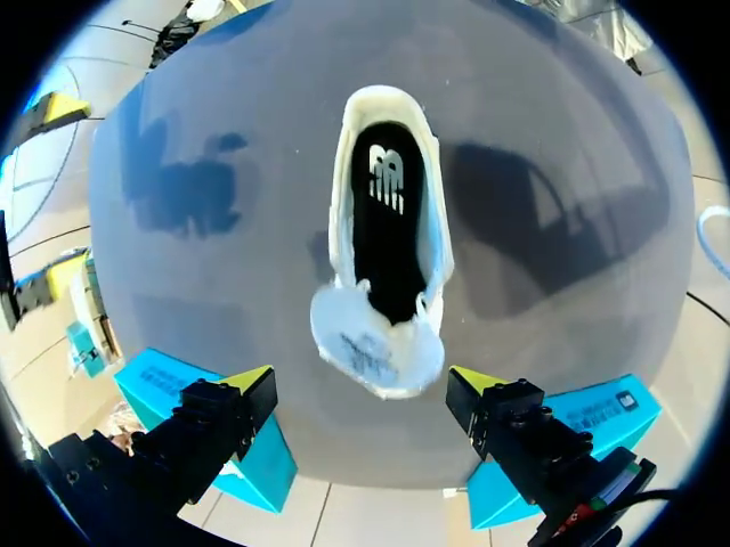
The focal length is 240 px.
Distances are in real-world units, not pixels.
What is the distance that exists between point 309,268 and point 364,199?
0.107 meters

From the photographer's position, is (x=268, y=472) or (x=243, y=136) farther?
(x=268, y=472)

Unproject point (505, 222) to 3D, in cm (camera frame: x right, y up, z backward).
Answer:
(15.2, 6.0, -22.1)

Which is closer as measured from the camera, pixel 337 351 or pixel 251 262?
pixel 337 351

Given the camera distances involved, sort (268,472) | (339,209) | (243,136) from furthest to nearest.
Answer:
(268,472)
(243,136)
(339,209)

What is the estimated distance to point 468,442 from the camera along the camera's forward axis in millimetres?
324

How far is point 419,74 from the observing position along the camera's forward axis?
7.28 inches

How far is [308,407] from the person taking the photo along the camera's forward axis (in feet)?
1.124

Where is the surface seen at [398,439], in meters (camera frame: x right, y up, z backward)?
(0.060, -0.270, -0.339)

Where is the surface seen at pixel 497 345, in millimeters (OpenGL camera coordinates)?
(170, -85, -263)

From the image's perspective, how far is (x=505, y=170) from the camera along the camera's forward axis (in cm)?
20.4

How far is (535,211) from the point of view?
0.210 m

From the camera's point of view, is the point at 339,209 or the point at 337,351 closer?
the point at 337,351

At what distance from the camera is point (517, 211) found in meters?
0.214

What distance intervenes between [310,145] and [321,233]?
9.9 cm

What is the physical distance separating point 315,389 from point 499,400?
0.316m

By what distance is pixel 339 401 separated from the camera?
32.7 centimetres

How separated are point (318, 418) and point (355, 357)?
0.312 metres

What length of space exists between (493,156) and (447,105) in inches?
2.84

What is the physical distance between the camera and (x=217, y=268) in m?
0.292

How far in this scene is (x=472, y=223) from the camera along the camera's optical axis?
22.8 centimetres

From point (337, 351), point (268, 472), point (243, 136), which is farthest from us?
point (268, 472)

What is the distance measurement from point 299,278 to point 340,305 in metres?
0.152
